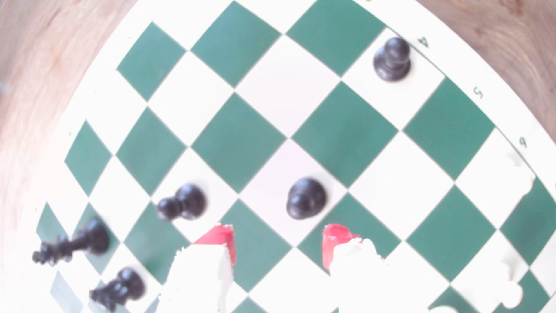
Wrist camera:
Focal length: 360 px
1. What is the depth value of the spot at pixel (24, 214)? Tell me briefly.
The distance from the camera to the spot at pixel (24, 214) is 8.4 inches.
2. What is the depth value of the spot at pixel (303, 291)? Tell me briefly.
The distance from the camera to the spot at pixel (303, 291) is 6.7 inches.
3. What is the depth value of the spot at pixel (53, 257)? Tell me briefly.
The distance from the camera to the spot at pixel (53, 257) is 5.7 inches.
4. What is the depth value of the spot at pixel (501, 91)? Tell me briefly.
The distance from the camera to the spot at pixel (501, 91) is 5.9 inches.
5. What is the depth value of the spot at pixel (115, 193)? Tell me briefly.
The distance from the camera to the spot at pixel (115, 193) is 7.5 inches.
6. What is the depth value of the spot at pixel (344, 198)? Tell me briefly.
The distance from the camera to the spot at pixel (344, 198) is 6.6 inches.
